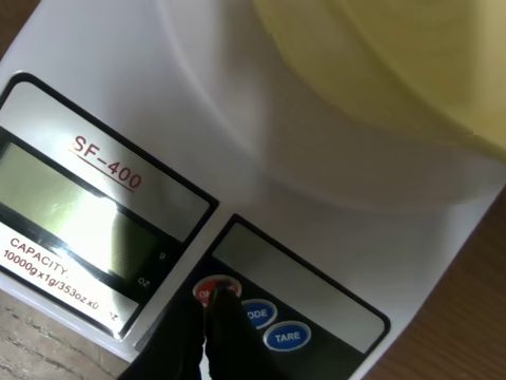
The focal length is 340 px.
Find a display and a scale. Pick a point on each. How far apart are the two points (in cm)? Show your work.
Display: pixel (78, 214), depth ≈ 10.1 cm
Scale: pixel (96, 202), depth ≈ 10.1 cm
Gap across the image ≈ 0.7 cm
Depth gap = 10.1 - 10.1 = 0.0 cm
Total distance = √(gap across the image² + depth gap²) = √(0.7² + 0.0²) = 0.7 cm
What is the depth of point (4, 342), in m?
0.120
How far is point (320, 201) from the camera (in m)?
0.101
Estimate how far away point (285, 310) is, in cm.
11.1
